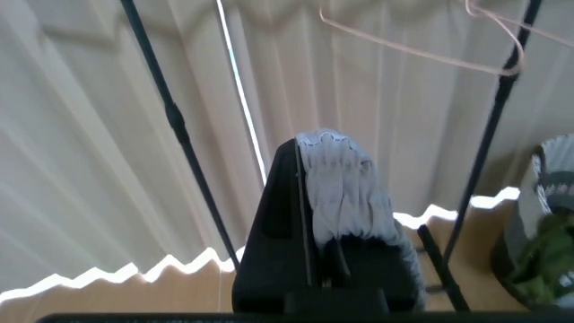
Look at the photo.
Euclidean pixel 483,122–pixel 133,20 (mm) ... 1031
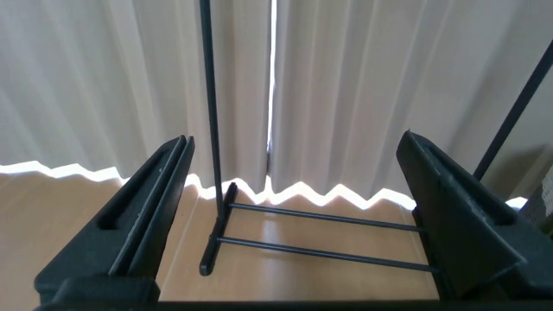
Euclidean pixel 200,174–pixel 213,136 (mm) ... 398
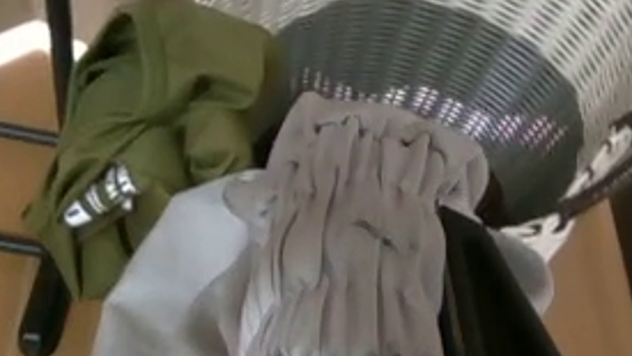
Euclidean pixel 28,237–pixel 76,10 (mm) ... 295
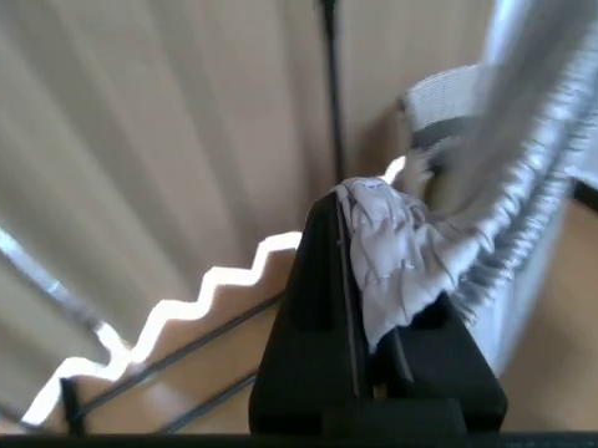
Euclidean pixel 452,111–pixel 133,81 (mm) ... 781
